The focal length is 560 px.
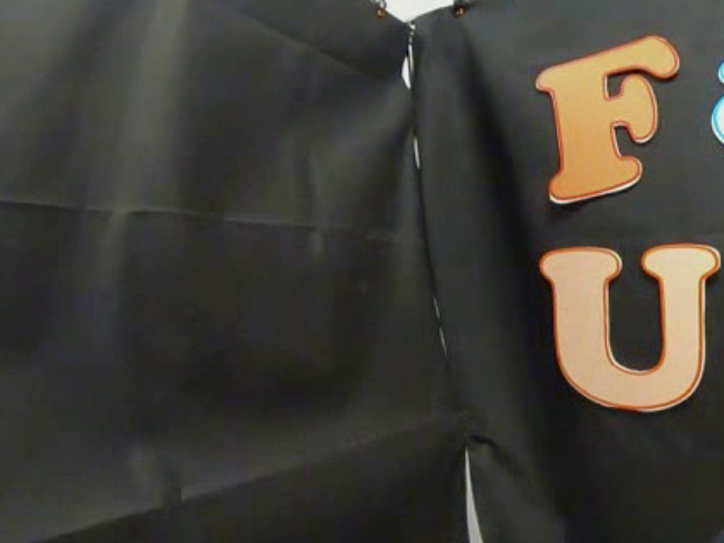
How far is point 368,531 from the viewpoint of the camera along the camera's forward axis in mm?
822

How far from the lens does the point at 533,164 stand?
101.3 cm

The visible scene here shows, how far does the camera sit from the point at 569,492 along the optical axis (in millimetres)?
1015

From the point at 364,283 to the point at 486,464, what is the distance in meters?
0.518

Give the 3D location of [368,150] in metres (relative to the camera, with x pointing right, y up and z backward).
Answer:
(0.000, 0.268, -1.080)

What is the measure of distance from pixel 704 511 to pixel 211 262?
2.994 feet

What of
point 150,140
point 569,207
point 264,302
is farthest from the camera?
point 569,207

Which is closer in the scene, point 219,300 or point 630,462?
point 219,300

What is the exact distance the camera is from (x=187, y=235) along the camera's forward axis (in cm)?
72.5

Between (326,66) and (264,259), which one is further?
(326,66)

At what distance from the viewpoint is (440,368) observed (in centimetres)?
110.1

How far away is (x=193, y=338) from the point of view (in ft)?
2.287

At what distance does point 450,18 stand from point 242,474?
1172mm

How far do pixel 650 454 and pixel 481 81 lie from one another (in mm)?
934

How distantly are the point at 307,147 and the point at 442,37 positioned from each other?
53.5 cm

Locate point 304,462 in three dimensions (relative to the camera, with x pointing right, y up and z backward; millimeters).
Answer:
(-102, -309, -773)

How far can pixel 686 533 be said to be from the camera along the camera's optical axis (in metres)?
0.750

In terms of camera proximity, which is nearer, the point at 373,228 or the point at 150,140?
the point at 150,140

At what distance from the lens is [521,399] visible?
1064 millimetres

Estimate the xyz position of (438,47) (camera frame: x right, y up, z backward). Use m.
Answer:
(0.137, 0.600, -1.210)

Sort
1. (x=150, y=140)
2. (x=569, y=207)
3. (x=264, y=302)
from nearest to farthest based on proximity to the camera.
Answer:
(x=150, y=140)
(x=264, y=302)
(x=569, y=207)

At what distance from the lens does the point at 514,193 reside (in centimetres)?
105.8

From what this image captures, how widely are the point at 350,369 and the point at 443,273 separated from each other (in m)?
0.350
